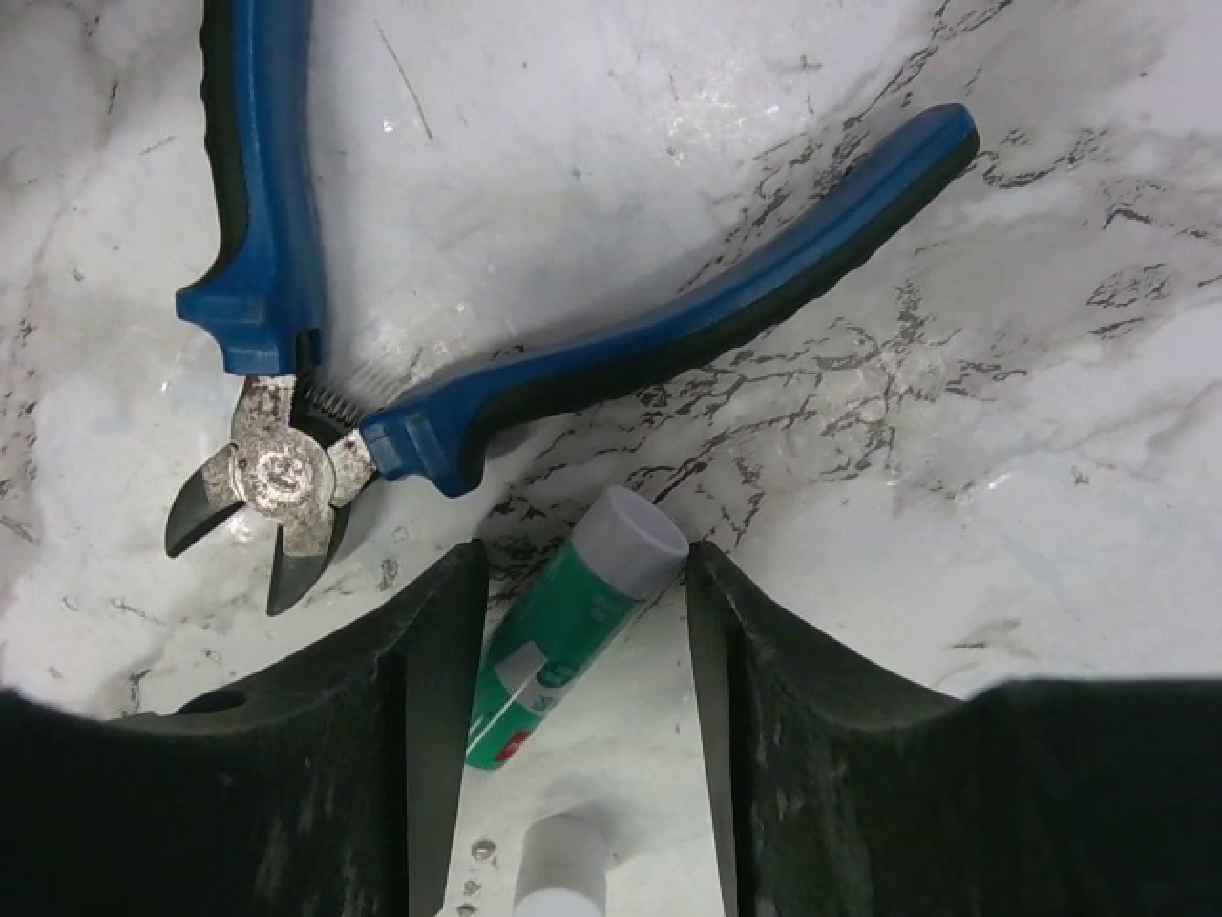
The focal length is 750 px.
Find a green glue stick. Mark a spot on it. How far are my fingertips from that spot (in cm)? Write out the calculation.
Where the fingertips would meet: pixel (587, 562), depth ≈ 14.9 cm
Green glue stick: pixel (625, 549), depth ≈ 13.3 cm
Ahead = object depth − fingertip depth = 13.3 − 14.9 = -1.6 cm
Right of the fingertips ≈ 0.7 cm
Down from the fingertips ≈ -0.4 cm
Distance = √(ahead² + right² + down²) = √((-1.6)² + 0.7² + (-0.4)²) = 1.8 cm
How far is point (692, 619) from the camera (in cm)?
14.3
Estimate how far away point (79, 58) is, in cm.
12.7
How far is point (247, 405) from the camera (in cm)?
12.7
